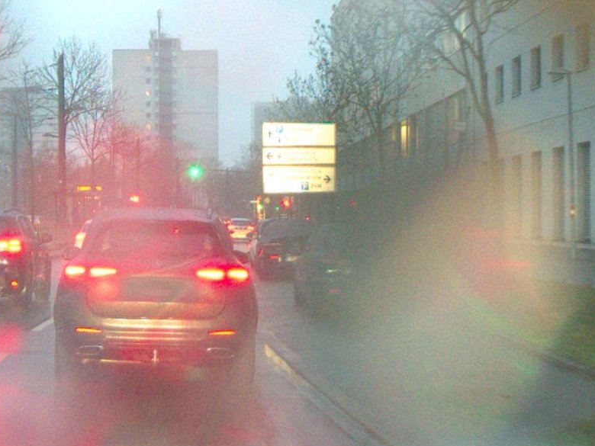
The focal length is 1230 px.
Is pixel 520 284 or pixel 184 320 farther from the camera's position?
pixel 520 284

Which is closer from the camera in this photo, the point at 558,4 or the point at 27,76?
the point at 558,4

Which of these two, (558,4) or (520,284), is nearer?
(520,284)

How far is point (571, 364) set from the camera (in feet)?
41.0

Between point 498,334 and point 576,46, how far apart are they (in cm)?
2574

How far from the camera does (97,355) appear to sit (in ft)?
33.7

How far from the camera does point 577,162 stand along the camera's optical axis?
39.6 metres

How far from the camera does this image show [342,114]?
4661 centimetres

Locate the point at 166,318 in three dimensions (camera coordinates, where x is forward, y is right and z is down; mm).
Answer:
(10364, -1107, 768)

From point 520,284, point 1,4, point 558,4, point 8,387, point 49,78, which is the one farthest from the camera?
point 49,78

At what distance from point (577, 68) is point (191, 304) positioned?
3107cm

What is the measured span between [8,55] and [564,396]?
2542 cm

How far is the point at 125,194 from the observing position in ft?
34.0

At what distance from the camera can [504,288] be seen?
2052cm

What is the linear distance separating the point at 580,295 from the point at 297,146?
28.5 meters

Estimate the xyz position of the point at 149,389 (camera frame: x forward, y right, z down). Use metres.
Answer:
(10.28, -1.24, 1.34)

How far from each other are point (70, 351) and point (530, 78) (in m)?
36.6

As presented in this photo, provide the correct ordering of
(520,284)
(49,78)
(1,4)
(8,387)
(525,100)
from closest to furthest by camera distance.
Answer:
(8,387), (520,284), (1,4), (525,100), (49,78)

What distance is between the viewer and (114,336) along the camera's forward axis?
406 inches

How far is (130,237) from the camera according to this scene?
34.0ft

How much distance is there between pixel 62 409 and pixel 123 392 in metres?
0.55

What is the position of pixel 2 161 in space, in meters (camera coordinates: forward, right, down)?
(19.37, -4.71, -0.94)

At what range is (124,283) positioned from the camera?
34.0 ft
